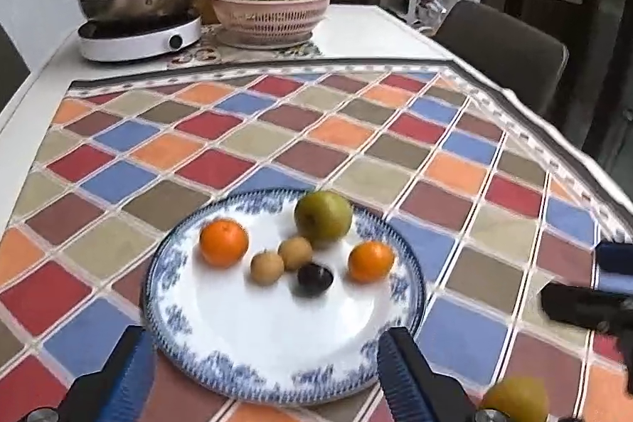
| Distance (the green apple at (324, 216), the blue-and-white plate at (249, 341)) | 12 centimeters |
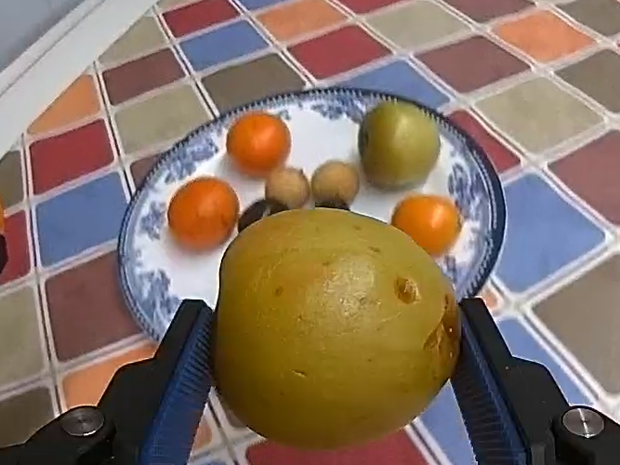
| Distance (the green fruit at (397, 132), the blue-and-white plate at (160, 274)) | 15 centimeters |
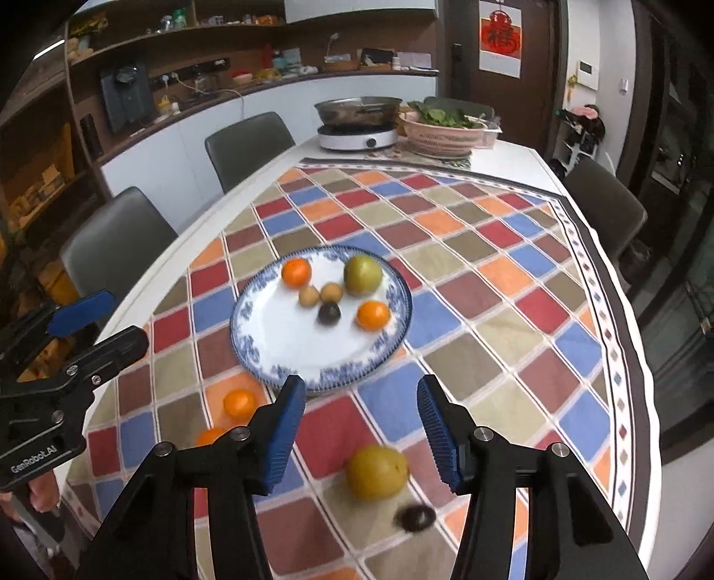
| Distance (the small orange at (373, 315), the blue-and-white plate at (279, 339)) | 11 centimeters |
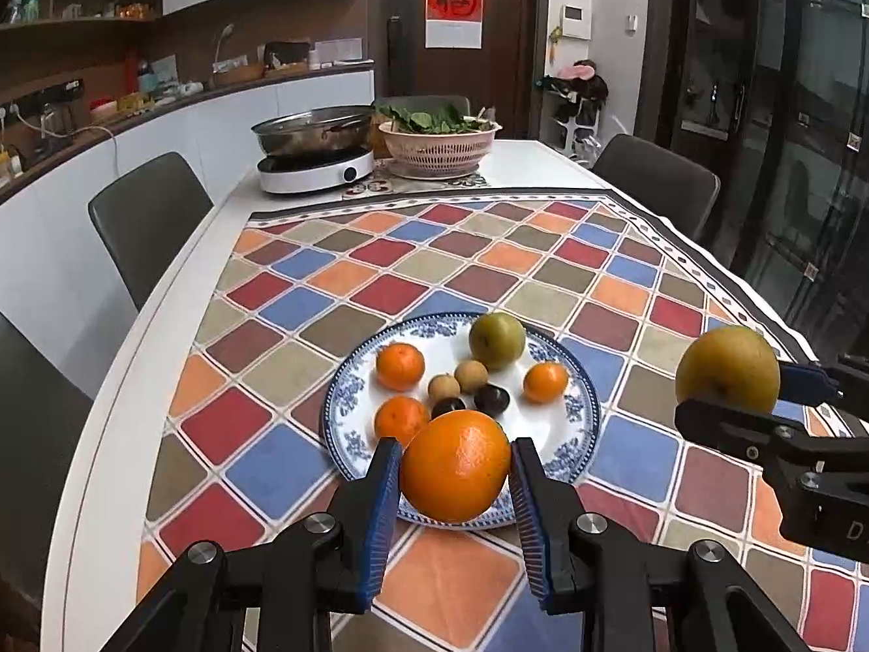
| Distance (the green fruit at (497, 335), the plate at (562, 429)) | 9 centimeters |
